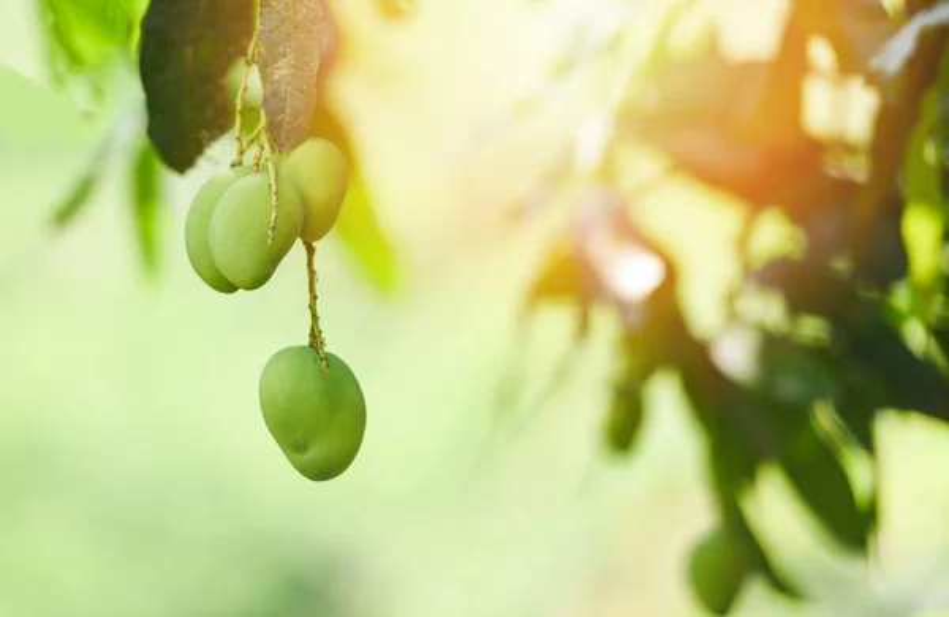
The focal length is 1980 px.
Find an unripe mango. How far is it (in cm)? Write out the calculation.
Pixel: (313, 412)
Edge pixels: (288, 347), (337, 475)
Span in the image = sqrt((337 - 288)^2 + (475 - 347)^2) = 137 px
Actual span ≈ 8.3 cm
Depth = focal length * actual span / span in the image = 1980 * 8.3 / 137 = 120.0 cm
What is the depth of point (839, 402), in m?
1.757
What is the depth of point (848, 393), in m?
1.757
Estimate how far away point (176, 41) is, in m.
1.220
